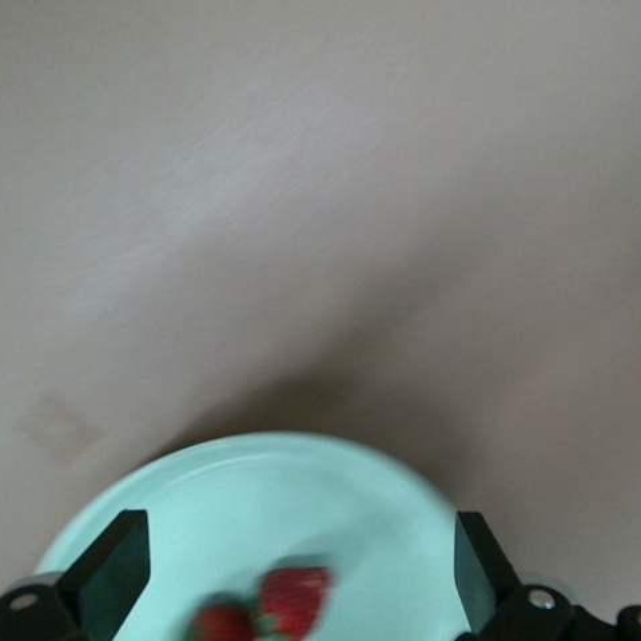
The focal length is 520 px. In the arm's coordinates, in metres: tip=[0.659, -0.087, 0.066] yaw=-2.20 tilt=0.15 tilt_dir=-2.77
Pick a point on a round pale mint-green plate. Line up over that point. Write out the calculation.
Round pale mint-green plate: pixel (239, 504)
Where the gripper would land: (294, 447)
Error right in the image: about -0.025 m
Error up in the image: about -0.027 m
Image right, in the arm's axes = (cos(yaw), sin(yaw)) = (cos(-2.20), sin(-2.20)) = (-0.589, -0.808)
Image up, in the arm's axes = (-sin(yaw), cos(yaw)) = (0.808, -0.589)
Move = error right * image right + error up * image up = -0.025 * (-0.589, -0.808) + (-0.027) * (0.808, -0.589) = (-0.007, 0.036) m
Target = tip + move = (0.659, -0.087) + (-0.007, 0.036) = (0.652, -0.051) m
Length of the move = sqrt((-0.007)^2 + 0.036^2) = 0.037 m
Lined up before moving (within 0.02 m)? 0.037 >= 0.02, so no
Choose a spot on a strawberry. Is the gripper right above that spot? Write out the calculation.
Strawberry: pixel (293, 594)
Where the gripper would land: (294, 447)
Error right in the image: about -0.003 m
Error up in the image: about -0.058 m
Image right, in the arm's axes = (cos(yaw), sin(yaw)) = (cos(-2.20), sin(-2.20)) = (-0.589, -0.808)
Image up, in the arm's axes = (-sin(yaw), cos(yaw)) = (0.808, -0.589)
Move = error right * image right + error up * image up = -0.003 * (-0.589, -0.808) + (-0.058) * (0.808, -0.589) = (-0.045, 0.037) m
Target = tip + move = (0.659, -0.087) + (-0.045, 0.037) = (0.614, -0.050) m
Length of the move = sqrt((-0.045)^2 + 0.037^2) = 0.058 m
Lined up (within 0.02 m)? 0.058 >= 0.02, so no
